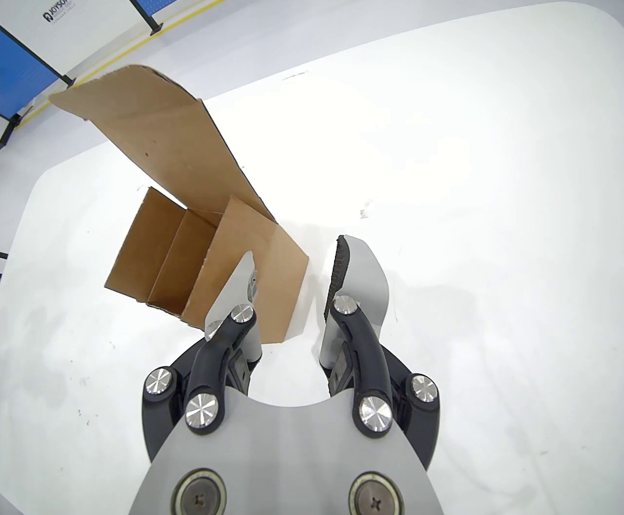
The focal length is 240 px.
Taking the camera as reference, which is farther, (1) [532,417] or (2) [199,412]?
(1) [532,417]

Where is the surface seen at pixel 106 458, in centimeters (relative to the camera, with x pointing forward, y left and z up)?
(22.1, 21.7, -21.4)

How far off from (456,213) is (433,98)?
0.441 ft

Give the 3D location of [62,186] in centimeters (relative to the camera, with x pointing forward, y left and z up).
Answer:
(40.1, 48.2, 13.6)

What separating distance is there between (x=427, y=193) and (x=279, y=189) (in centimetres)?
15.1

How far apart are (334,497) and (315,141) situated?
283 millimetres

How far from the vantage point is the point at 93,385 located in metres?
0.252

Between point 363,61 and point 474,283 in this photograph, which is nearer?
point 474,283

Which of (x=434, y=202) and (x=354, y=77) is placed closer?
(x=434, y=202)

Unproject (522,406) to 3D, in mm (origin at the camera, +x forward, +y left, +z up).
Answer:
(152, -142, -101)

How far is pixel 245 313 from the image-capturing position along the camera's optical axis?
0.087 meters

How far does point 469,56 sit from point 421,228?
0.214 metres

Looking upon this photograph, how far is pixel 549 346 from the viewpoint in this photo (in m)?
0.157

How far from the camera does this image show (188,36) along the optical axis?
5.937 feet

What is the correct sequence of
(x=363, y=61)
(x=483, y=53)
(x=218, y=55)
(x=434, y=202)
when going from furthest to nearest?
(x=218, y=55), (x=363, y=61), (x=483, y=53), (x=434, y=202)

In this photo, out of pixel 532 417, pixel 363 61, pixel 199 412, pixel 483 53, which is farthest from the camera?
pixel 363 61

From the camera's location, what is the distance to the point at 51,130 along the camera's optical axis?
1.990 meters

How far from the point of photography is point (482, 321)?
0.173m

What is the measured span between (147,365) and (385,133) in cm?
35.3

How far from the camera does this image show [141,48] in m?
1.999

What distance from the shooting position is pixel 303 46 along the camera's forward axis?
4.484ft

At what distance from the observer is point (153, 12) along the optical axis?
1843 mm

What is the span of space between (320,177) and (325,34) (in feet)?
5.611
